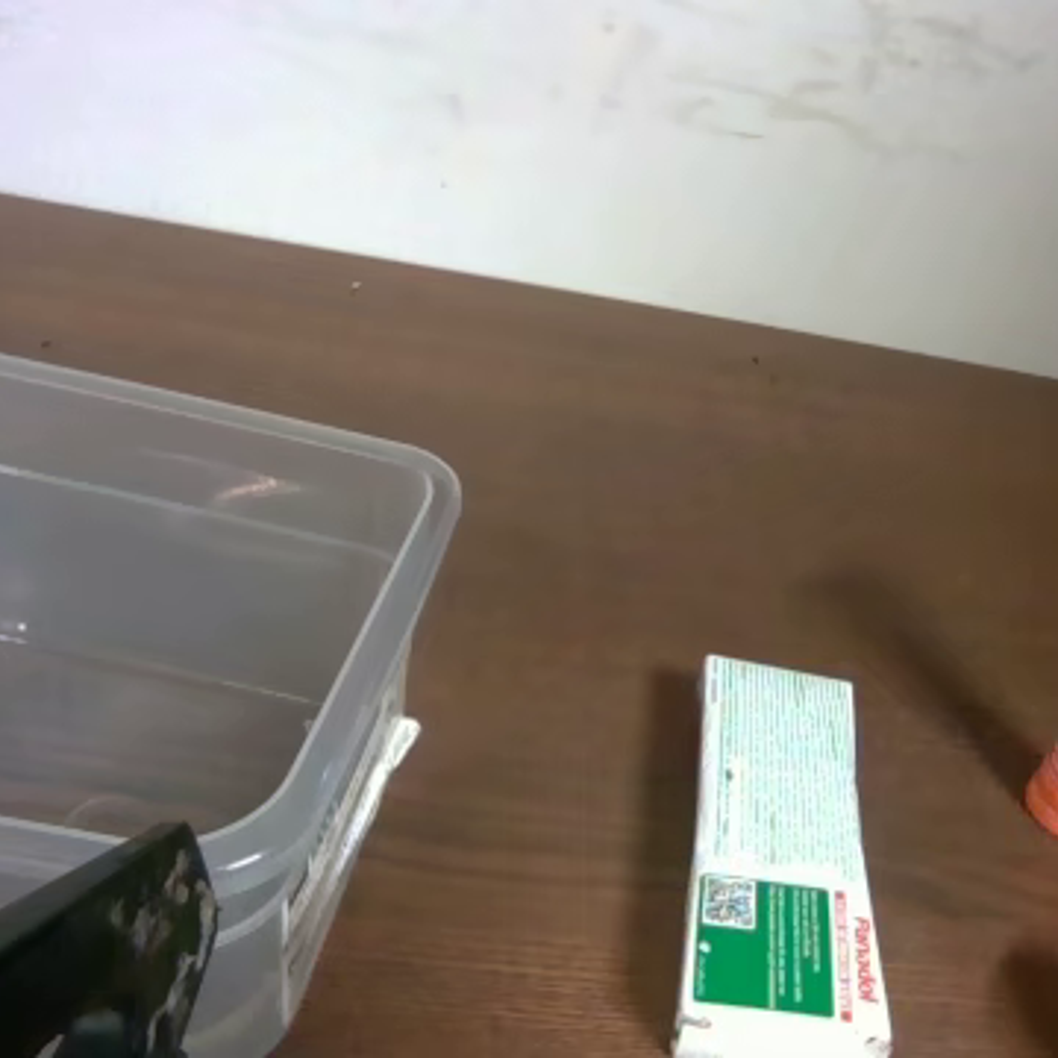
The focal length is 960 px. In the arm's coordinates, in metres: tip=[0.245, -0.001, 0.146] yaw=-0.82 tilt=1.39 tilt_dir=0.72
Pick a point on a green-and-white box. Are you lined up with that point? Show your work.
Green-and-white box: at (783, 980)
Spot straight below the gripper: below the picture
Error right in the picture ≈ 0.055 m
Error up in the picture ≈ 0.068 m
Picture right, in the arm's axes = (cos(yaw), sin(yaw)) = (cos(-0.82), sin(-0.82)) = (0.682, -0.731)
Picture up, in the arm's axes = (-sin(yaw), cos(yaw)) = (0.731, 0.682)
Move = error right × picture right + error up × picture up = 0.055 × (0.682, -0.731) + 0.068 × (0.731, 0.682) = (0.087, 0.006) m
Target = tip + move = (0.245, -0.001) + (0.087, 0.006) = (0.332, 0.005) m
Length of the move = √(0.087² + 0.006²) = 0.087 m
Lined up (within 0.02 m)? 0.087 ≥ 0.02, so no
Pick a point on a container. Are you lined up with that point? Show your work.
Container: at (83, 574)
Spot straight below the gripper: below the picture
Error right in the picture ≈ -0.149 m
Error up in the picture ≈ 0.157 m
Picture right, in the arm's axes = (cos(yaw), sin(yaw)) = (cos(-0.82), sin(-0.82)) = (0.682, -0.731)
Picture up, in the arm's axes = (-sin(yaw), cos(yaw)) = (0.731, 0.682)
Move = error right × picture right + error up × picture up = -0.149 × (0.682, -0.731) + 0.157 × (0.731, 0.682) = (0.013, 0.216) m
Target = tip + move = (0.245, -0.001) + (0.013, 0.216) = (0.258, 0.215) m
Length of the move = √(0.013² + 0.216²) = 0.216 m
Lined up (within 0.02 m)? 0.216 ≥ 0.02, so no
